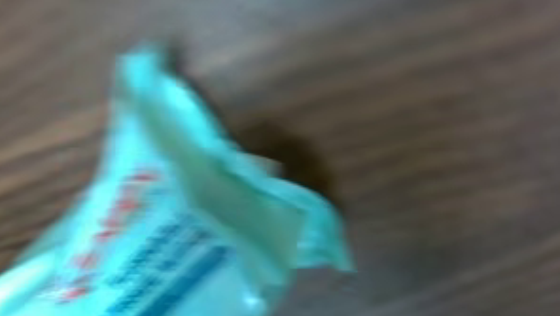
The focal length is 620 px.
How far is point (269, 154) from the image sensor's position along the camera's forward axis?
0.179 metres

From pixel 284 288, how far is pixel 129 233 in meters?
0.055

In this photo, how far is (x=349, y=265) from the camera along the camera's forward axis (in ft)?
0.606

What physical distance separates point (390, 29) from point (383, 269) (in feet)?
0.222

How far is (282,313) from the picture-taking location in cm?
18.8

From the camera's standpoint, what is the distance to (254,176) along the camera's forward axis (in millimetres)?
169

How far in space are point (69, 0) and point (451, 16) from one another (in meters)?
0.106

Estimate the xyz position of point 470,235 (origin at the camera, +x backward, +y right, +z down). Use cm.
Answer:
(-18.2, 5.2, 2.2)

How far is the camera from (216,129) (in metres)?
0.176

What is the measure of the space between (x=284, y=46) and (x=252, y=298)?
0.228 feet

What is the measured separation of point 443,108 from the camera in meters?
0.176

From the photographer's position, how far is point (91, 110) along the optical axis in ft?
0.589

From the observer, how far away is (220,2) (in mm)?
173

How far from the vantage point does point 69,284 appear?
159 mm

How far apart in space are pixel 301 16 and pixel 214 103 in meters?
0.034

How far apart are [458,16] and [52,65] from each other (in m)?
0.114

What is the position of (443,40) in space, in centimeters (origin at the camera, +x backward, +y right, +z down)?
(-17.3, 4.2, -3.1)

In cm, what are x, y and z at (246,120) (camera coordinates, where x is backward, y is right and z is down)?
(-17.8, -1.0, -1.1)
